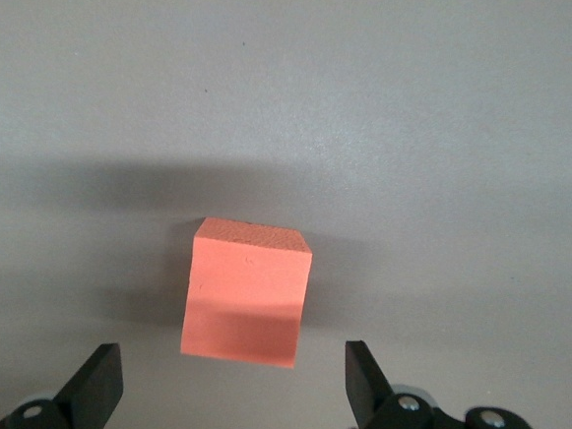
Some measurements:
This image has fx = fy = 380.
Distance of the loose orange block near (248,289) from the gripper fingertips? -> 0.032 meters
